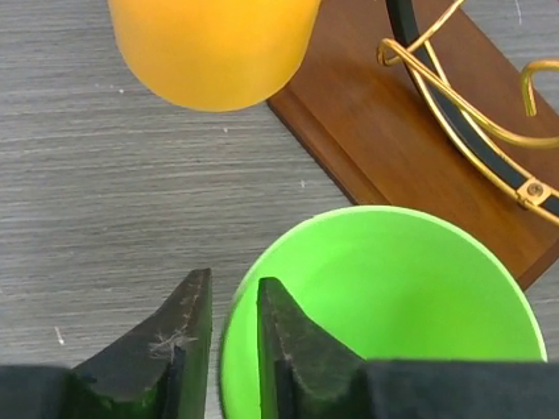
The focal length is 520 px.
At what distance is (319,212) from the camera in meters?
0.31

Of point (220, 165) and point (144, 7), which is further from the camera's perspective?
point (220, 165)

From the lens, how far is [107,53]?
30.4 cm

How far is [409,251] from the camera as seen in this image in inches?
6.23

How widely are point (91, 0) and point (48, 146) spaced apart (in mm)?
96

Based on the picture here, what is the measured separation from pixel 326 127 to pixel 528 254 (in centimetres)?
13.8

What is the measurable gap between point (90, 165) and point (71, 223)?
0.04 m

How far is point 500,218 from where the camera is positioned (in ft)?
1.01

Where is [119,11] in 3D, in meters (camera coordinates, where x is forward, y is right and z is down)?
(0.170, -0.054, -0.066)

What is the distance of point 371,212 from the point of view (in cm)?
15.1

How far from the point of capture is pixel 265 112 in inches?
12.31

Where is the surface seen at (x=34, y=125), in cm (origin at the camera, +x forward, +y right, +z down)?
(28.8, -14.1, -4.8)

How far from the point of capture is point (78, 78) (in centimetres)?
29.8

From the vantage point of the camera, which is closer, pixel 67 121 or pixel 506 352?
pixel 506 352

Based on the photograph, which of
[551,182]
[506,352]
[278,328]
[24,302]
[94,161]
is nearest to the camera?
[278,328]

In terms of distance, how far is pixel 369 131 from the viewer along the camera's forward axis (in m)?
0.31

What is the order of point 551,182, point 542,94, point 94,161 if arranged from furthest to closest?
point 542,94, point 551,182, point 94,161

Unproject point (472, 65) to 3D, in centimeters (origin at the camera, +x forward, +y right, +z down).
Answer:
(33.0, 11.9, -8.9)

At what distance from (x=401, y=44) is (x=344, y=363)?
241mm

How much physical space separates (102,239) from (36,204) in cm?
4.2

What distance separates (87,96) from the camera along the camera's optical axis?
29.7 centimetres

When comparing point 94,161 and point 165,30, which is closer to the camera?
point 165,30

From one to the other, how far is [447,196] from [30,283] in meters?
0.24
